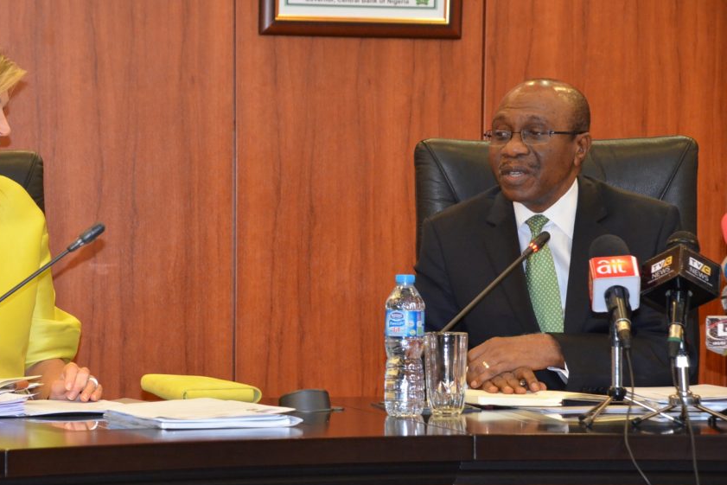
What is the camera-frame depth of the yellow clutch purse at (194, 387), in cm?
353.2
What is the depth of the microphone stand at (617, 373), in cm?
330.9
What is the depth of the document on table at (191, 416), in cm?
323.1
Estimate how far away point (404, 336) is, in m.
3.446
